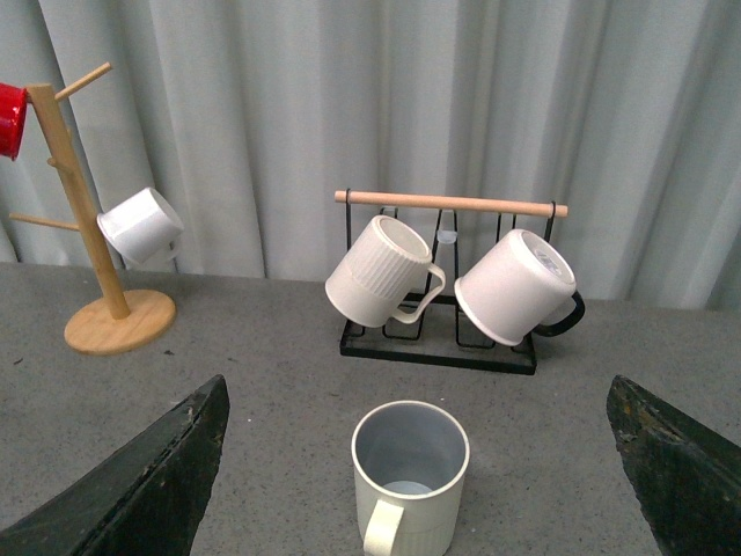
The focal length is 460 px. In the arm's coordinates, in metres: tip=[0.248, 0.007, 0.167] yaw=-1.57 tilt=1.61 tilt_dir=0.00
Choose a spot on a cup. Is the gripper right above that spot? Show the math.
Cup: pixel (410, 475)
Spot straight below the gripper: below the picture
Offset right in the picture ≈ 0.018 m
Offset up in the picture ≈ 0.197 m
Picture right, in the arm's axes = (cos(yaw), sin(yaw)) = (cos(-1.57), sin(-1.57)) = (0.001, -1.000)
Picture up, in the arm's axes = (-sin(yaw), cos(yaw)) = (1.000, 0.001)
Move = offset right × picture right + offset up × picture up = 0.018 × (0.001, -1.000) + 0.197 × (1.000, 0.001) = (0.197, -0.018) m
New position = tip + move = (0.248, 0.007) + (0.197, -0.018) = (0.445, -0.011) m
Length of the move = √(0.197² + (-0.018)²) = 0.198 m
Lined up (within 0.02 m)? 0.198 ≥ 0.02, so no
